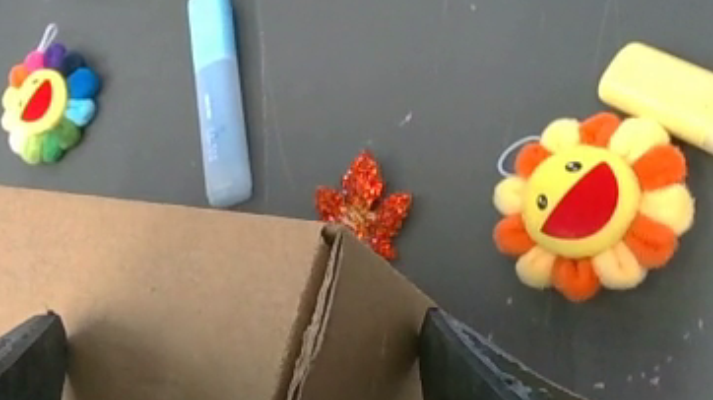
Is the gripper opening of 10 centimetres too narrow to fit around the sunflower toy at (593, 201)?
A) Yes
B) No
B
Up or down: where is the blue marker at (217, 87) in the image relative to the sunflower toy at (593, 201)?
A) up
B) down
A
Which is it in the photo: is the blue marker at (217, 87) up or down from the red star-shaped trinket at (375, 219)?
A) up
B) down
A
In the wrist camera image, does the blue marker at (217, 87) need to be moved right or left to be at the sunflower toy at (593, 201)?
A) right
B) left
A
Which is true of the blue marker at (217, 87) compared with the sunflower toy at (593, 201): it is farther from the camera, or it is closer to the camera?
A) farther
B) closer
A
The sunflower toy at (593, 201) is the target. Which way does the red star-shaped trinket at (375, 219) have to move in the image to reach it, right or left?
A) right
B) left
A
